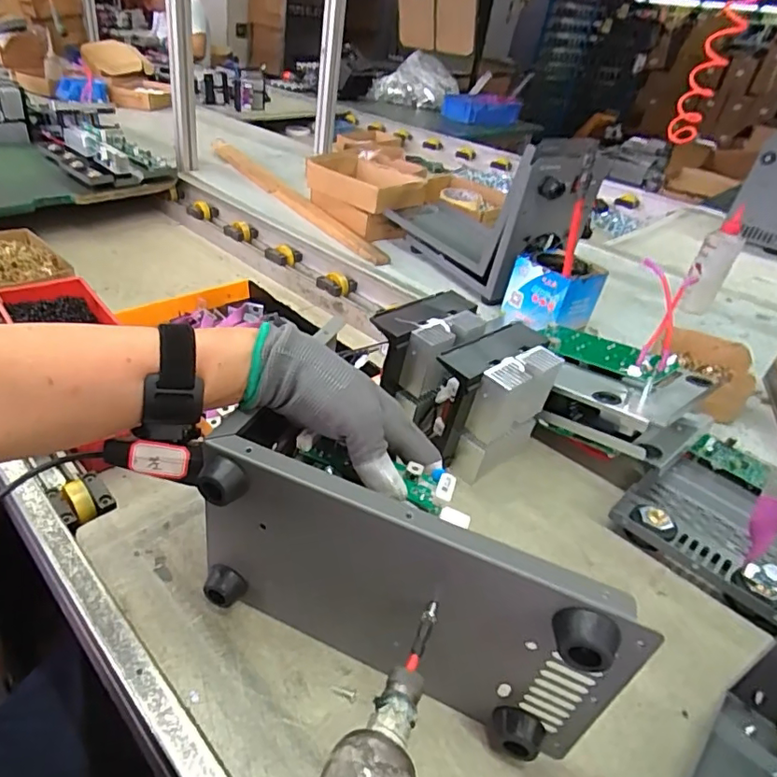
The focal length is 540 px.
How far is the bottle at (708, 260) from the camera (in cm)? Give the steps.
Edge pixels: (743, 205), (685, 312)
Actual size ≈ 20.1 cm
Apparent size = √((743 - 685)² + (312 - 205)²) = 122 px
Depth = focal length × actual size / apparent size = 540 × 20.1 / 122 = 89.0 cm
